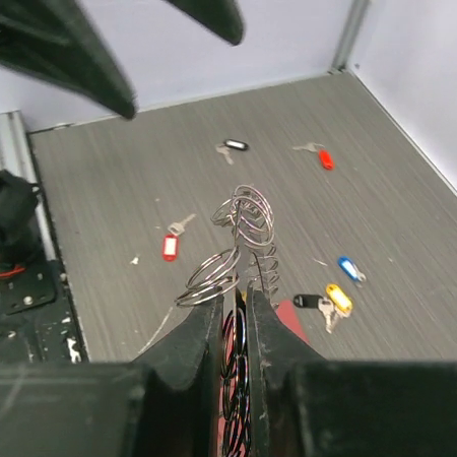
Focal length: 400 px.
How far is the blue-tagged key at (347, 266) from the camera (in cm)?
61.8
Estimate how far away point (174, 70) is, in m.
0.809
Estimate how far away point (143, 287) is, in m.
0.590
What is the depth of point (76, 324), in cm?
55.3
